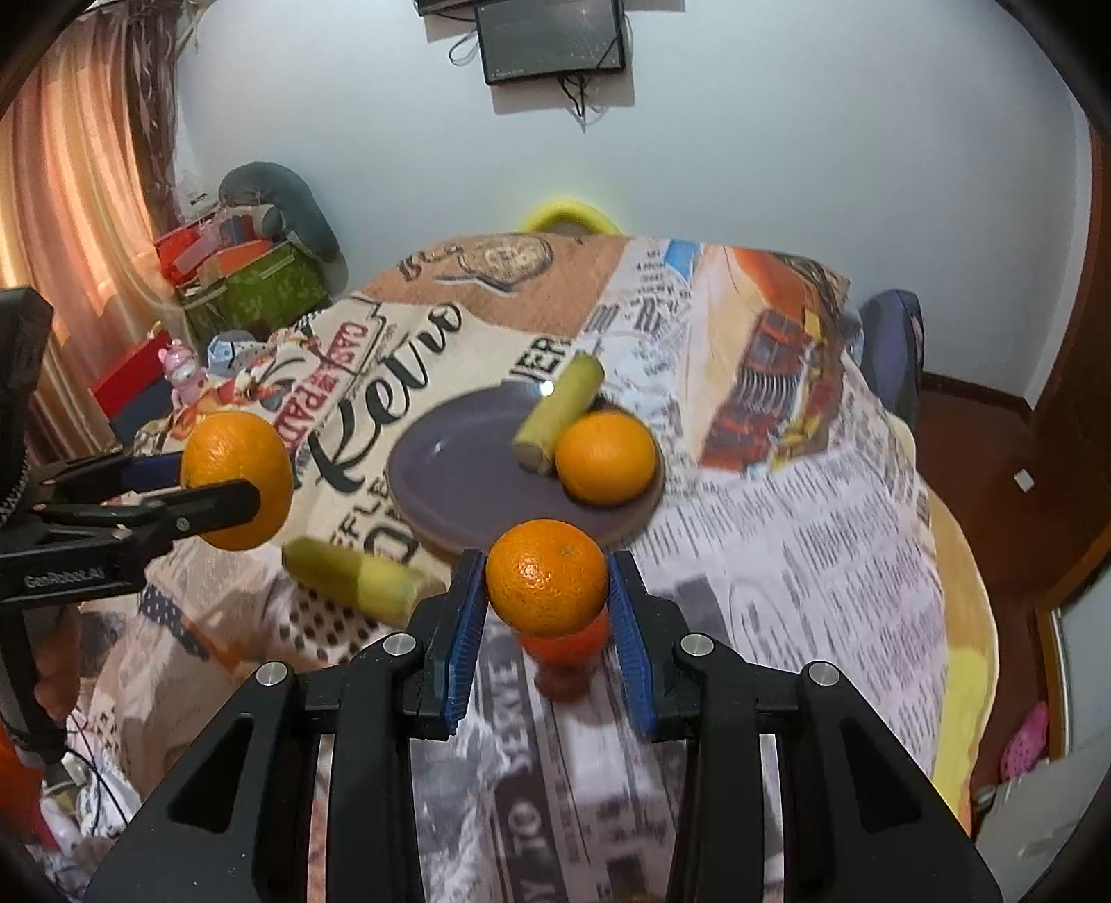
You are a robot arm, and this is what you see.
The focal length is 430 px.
| the smaller orange located at 607,453 aperture needed | 6.4 cm |
| front-most of the smaller orange located at 607,453, the plate located at 457,481 | the smaller orange |
| the plate located at 457,481–the smaller orange located at 607,453 distance | 11.1 cm |
